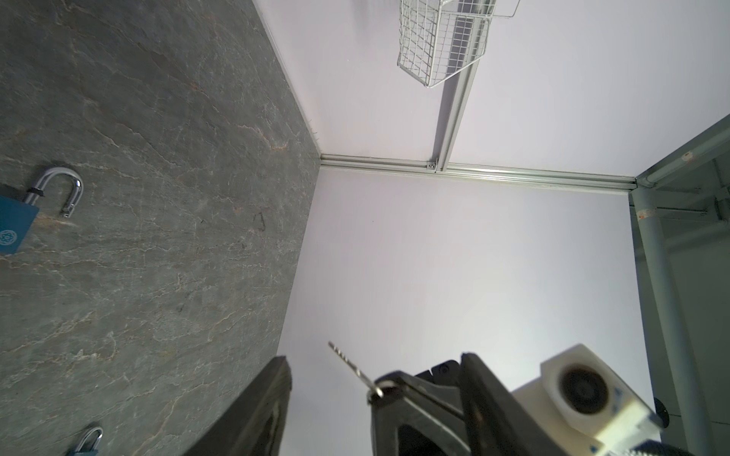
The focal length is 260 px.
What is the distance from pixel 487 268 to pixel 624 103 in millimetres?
450

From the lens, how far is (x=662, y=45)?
1.392ft

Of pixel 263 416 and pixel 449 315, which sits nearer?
pixel 263 416

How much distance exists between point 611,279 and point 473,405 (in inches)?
34.67

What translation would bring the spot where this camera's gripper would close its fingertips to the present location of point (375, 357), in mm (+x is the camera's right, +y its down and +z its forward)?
(17, 280, 586)

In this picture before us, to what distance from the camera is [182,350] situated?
35.6 centimetres

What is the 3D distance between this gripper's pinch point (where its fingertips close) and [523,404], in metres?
0.12

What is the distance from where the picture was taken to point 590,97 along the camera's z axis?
532 millimetres

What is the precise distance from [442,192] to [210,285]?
2.166ft

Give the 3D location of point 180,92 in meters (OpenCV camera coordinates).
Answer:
(-0.233, -0.152, 0.315)

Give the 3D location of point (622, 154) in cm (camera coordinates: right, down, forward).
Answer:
(66.3, -17.1, 67.0)

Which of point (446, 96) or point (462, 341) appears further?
point (462, 341)

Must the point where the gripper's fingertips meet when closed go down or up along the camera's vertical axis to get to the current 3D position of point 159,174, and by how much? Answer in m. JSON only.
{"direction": "up", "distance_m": 0.105}

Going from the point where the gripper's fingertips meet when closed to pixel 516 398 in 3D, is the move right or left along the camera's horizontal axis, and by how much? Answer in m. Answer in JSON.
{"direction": "right", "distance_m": 0.090}

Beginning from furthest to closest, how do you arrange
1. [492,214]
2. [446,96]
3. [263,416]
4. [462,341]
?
[492,214] → [462,341] → [446,96] → [263,416]

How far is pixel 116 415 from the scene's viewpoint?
0.908 ft

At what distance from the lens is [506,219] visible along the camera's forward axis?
2.530 feet

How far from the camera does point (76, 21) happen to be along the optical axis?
0.707ft

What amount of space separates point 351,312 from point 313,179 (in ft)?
1.25

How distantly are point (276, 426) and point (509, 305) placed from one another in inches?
29.59

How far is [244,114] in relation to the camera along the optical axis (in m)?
0.43

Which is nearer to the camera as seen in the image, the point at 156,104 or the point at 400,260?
the point at 156,104

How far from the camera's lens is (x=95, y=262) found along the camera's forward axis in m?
0.24

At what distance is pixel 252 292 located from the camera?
0.51 m

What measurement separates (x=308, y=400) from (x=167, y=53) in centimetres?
70.9

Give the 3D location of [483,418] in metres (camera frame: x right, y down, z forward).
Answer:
(0.034, 0.054, 0.076)

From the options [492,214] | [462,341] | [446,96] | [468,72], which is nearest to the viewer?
[468,72]
